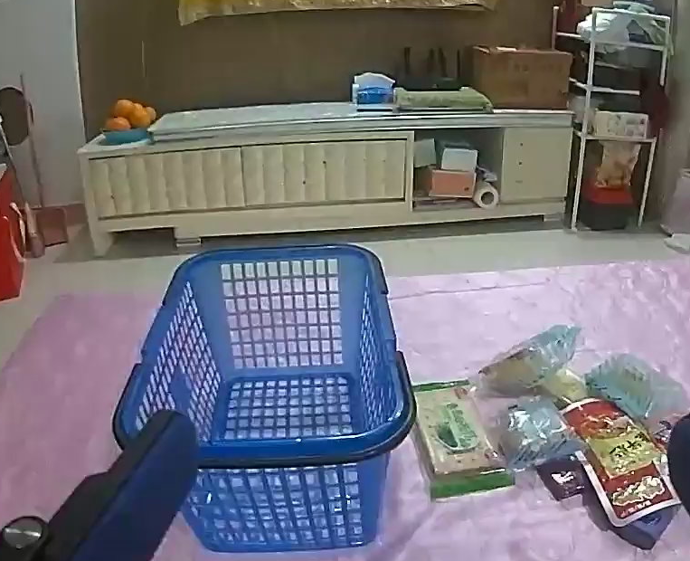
**How far is pixel (250,100) located from pixel (272,19)? Use feet. No need to be exact. Tell me briefly.**
Straight-line distance, pixel (250,100) to pixel (272,19): 1 foot.

**Guess how far pixel (408,64) is from the lens. Use feet. No need to be exact. Use a full sentence.**
The distance from the camera to pixel (408,64) is 6 feet.

**how about pixel (144,275), is it farther than 10 feet from the camera
Write 1 for yes and 0 for no.**
0

**Between pixel (420,143) and pixel (408,64), how far is it? Use feet. No need to be exact. Use a full sentence.**
The segment joining pixel (408,64) and pixel (420,143) has a length of 1 foot.

**How far apart are pixel (361,137) and pixel (30,7) in real space, point to point? Use feet. No need to be exact. Use a full sentence.**
Pixel (30,7) lies at a distance from pixel (361,137) of about 5 feet.

**I want to know how far pixel (250,100) is from the camera. Use feet. No need to be exact. Use a full sentence.**
The depth of pixel (250,100) is 6 feet.

**In this image, is pixel (30,7) over 10 feet away from the camera? Write 1 for yes and 0 for no.**
0

